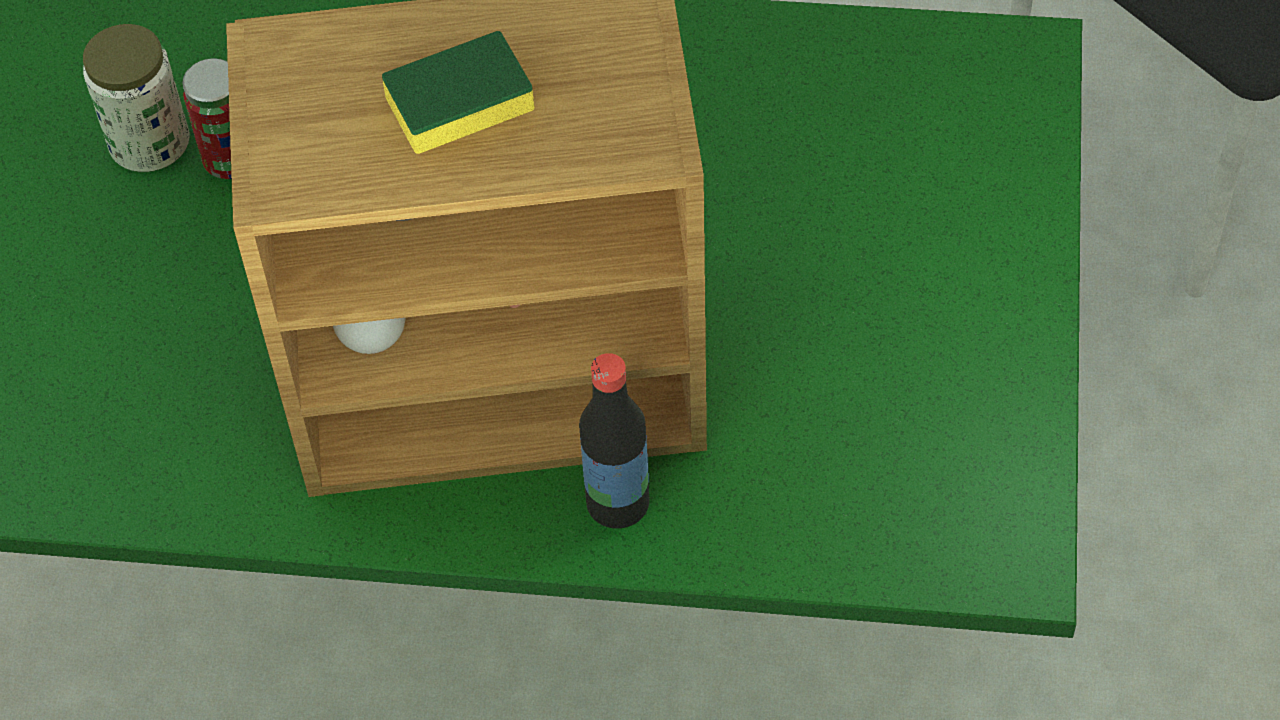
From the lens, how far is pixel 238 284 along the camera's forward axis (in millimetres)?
2491

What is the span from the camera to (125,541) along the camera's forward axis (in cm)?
233.1

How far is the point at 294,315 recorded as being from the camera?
83.15 inches

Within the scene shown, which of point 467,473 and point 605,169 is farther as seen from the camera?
point 467,473

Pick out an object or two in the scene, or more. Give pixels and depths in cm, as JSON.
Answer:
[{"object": "jar", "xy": [135, 97], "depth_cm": 246.9}, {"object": "sponge", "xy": [458, 91], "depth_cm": 202.3}]

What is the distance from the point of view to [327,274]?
213.5 centimetres

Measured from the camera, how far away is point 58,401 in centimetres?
242.0

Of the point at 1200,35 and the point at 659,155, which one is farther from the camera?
the point at 1200,35

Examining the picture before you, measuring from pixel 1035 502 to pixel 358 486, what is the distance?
0.64m

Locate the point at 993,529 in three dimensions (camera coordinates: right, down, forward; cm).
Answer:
(33.1, 15.9, 231.1)

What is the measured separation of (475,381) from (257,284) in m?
0.26

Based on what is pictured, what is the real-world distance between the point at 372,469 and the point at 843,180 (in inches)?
22.81

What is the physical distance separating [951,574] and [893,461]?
131mm

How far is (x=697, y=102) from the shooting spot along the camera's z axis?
8.542ft

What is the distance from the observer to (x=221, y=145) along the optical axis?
8.240 ft

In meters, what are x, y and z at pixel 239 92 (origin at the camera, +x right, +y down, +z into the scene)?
(-0.336, -0.224, 2.069)

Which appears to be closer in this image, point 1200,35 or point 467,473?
point 467,473

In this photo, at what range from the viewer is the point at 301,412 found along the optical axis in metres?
2.23
